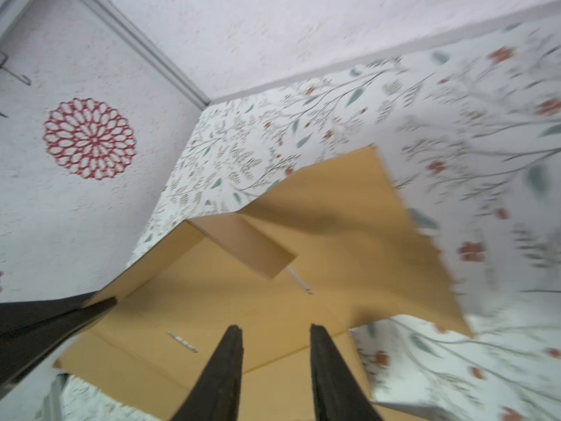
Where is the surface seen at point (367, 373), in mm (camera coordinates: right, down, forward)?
(75, 130, 206)

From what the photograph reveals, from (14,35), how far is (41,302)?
0.579 metres

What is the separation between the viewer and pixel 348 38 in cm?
37.1

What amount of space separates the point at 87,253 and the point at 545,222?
770 mm

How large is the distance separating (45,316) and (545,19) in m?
0.466

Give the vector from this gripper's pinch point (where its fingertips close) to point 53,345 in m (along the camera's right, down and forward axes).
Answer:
(-0.128, 0.023, 0.036)

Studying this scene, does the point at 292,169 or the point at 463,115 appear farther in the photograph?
the point at 292,169

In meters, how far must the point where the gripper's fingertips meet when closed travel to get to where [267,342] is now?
0.169

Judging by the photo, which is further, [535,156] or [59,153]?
[59,153]

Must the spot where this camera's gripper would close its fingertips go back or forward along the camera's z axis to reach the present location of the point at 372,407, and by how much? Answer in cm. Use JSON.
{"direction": "back", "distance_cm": 3.6}

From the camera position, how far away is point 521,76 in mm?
222

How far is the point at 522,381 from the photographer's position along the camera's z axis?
15.7 centimetres

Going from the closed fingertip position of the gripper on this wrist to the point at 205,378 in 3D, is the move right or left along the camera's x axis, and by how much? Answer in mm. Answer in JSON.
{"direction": "left", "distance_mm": 21}

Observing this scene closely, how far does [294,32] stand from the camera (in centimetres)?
39.9

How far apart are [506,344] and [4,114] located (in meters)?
0.774

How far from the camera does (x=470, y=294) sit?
187mm

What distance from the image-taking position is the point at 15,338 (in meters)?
0.122

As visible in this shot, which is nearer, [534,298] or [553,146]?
[534,298]

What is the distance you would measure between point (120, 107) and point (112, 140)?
7.9 centimetres

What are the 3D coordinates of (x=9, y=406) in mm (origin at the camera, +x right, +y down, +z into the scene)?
(-585, 395, 504)

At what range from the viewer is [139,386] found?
23.7 centimetres

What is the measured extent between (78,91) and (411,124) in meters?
0.657

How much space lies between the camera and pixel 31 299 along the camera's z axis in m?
0.501

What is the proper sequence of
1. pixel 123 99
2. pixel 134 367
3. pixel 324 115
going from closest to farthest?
pixel 134 367 → pixel 324 115 → pixel 123 99

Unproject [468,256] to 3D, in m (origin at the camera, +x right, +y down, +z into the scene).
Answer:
(0.154, 0.035, 0.196)

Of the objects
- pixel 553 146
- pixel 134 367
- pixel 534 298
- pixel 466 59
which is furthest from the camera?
pixel 466 59

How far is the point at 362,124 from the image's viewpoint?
310mm
